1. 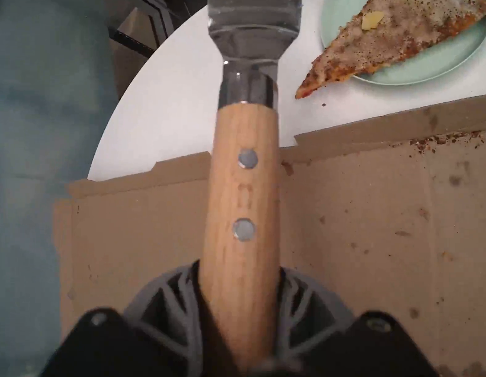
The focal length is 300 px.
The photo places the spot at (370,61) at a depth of 11.4in.
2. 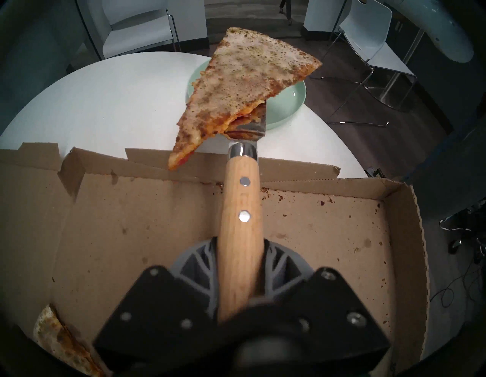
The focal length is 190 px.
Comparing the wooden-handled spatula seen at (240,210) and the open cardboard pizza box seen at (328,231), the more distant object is the open cardboard pizza box.
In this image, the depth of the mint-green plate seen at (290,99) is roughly 11.2in.
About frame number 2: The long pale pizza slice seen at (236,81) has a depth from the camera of 6.0in.
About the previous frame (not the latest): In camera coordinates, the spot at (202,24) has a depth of 18.9in.
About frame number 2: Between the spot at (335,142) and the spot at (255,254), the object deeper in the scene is the spot at (335,142).
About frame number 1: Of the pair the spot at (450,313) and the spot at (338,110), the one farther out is the spot at (338,110).
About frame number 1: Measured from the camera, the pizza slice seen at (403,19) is 11.0in away.
